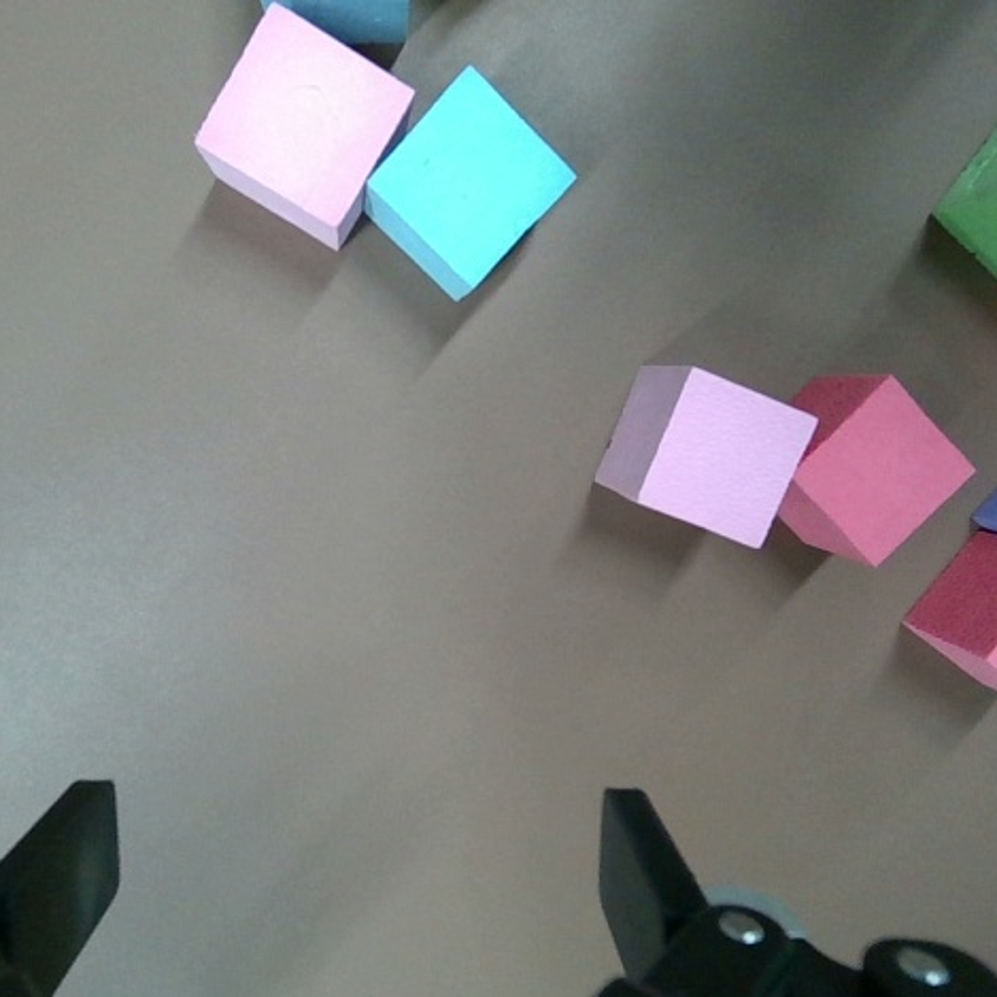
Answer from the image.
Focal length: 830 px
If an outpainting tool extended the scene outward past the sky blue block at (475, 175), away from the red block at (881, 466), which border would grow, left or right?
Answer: left
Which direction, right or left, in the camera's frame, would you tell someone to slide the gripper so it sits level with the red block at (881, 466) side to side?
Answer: right
